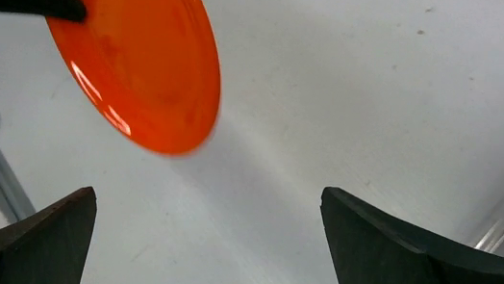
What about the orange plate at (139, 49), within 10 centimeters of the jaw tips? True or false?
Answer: false
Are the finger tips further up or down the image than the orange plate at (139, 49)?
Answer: down
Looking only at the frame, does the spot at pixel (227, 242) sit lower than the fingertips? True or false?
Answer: true
